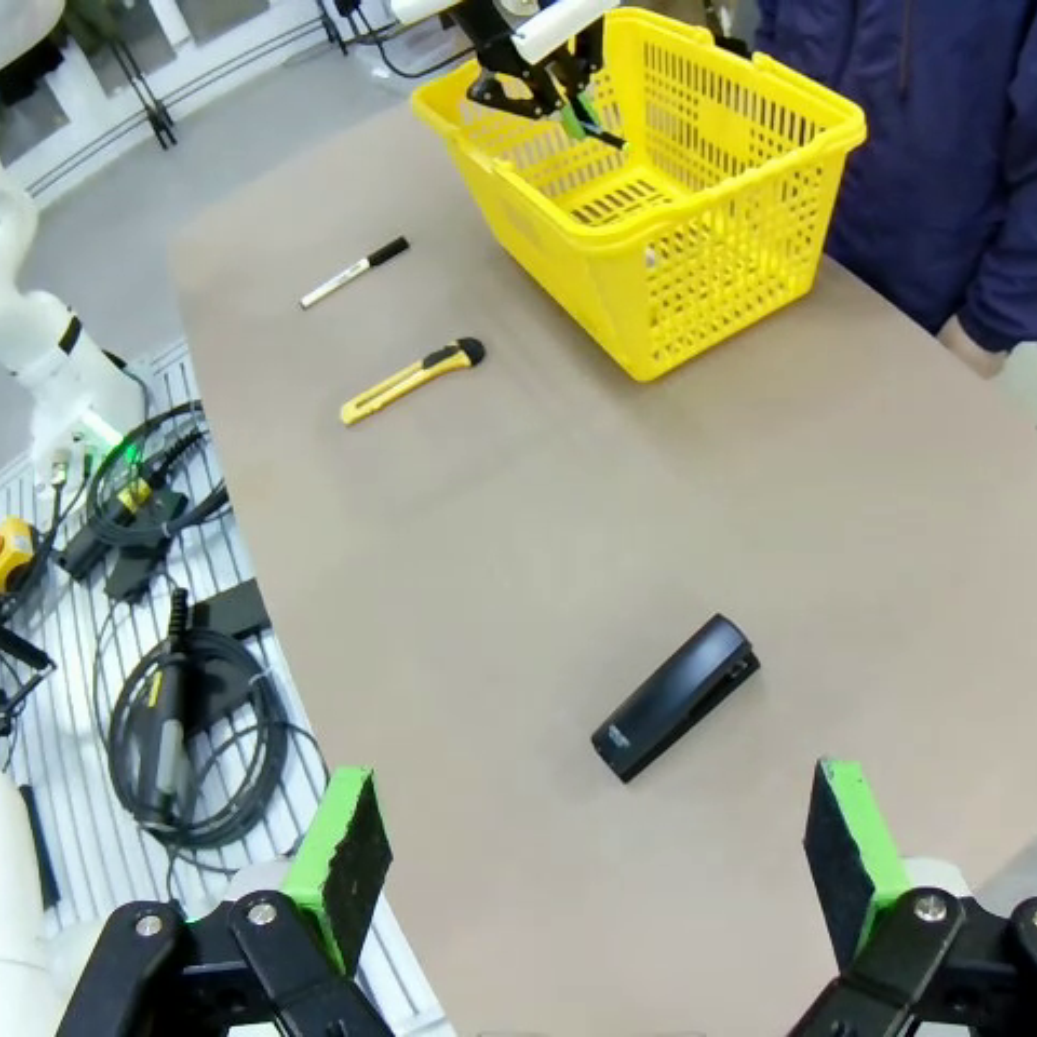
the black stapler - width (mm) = 39
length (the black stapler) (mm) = 111
